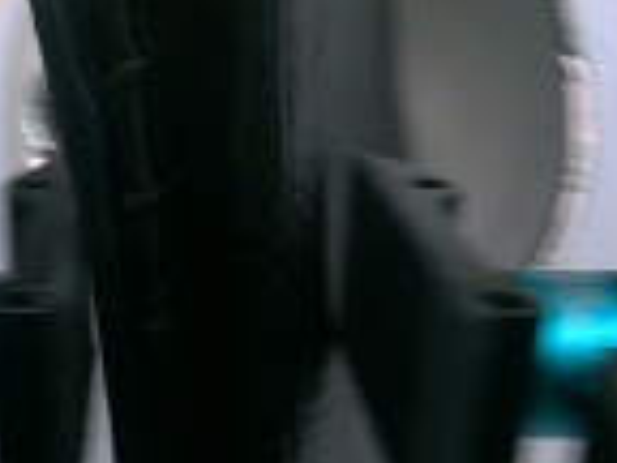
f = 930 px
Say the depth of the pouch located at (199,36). 89mm.
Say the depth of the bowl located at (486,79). 226mm.
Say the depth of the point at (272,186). 93mm.
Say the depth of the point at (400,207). 101mm.
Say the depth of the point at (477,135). 226mm.
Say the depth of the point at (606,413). 77mm.
